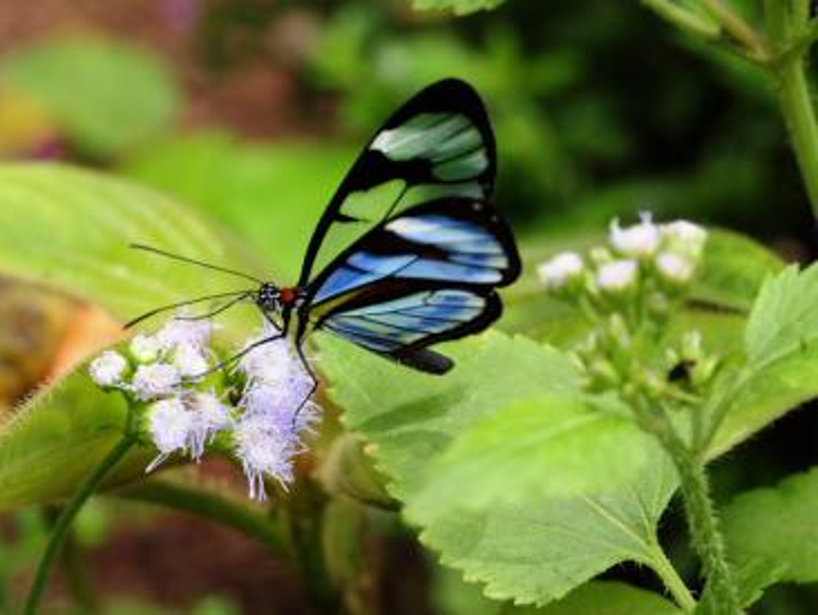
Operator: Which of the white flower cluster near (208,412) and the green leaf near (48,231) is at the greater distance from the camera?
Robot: the green leaf
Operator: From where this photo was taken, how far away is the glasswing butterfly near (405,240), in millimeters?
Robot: approximately 178 millimeters
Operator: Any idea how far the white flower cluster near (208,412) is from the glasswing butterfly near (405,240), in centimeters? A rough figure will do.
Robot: approximately 3 centimeters
